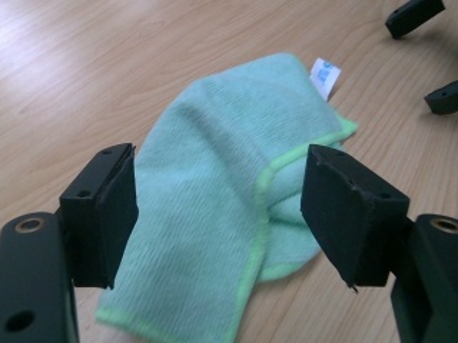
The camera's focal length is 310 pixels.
How wide is the white tag where the fingers would close on it, in inches?
Answer:
The true width of the white tag is 0.7 inches.
depth of the green cloth
Answer in inches.
Answer:
The depth of the green cloth is 6.5 inches.
What's the depth to the white tag, in inches?
Answer:
The white tag has a depth from the camera of 9.3 inches.
